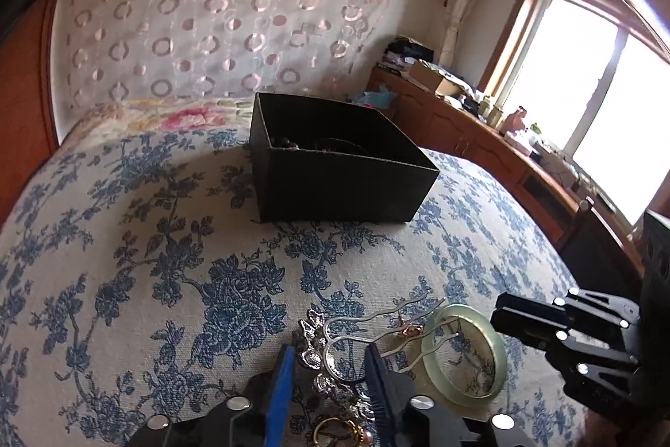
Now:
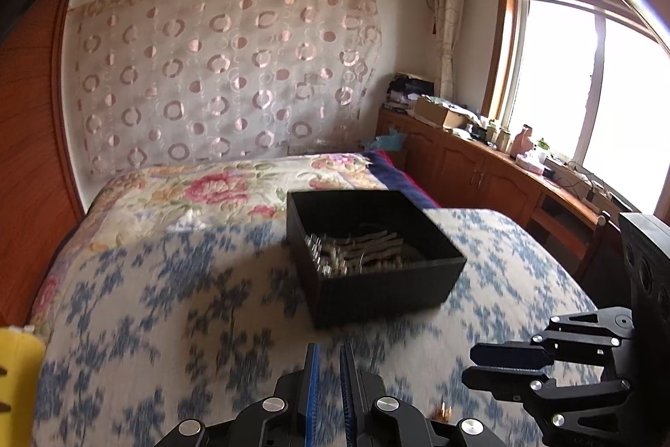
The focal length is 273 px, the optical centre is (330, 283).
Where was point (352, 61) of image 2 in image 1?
[354, 17]
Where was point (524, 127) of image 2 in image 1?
[519, 108]
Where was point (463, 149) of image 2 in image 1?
[452, 117]
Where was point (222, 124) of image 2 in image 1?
[210, 64]
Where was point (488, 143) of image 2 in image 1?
[479, 116]
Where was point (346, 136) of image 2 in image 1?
[334, 88]
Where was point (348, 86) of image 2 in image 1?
[345, 40]
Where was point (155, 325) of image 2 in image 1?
[96, 214]
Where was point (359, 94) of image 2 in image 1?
[354, 49]
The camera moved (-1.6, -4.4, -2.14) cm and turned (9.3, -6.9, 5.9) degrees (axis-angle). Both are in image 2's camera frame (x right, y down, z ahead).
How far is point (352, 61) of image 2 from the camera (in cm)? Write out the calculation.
Match in image 1: (354, 17)
Lens distortion: too large to triangulate
Estimated depth ≈ 153.3 cm
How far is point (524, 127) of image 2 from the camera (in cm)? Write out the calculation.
Match in image 1: (519, 108)
Lens distortion: too large to triangulate
Estimated depth ≈ 108.1 cm
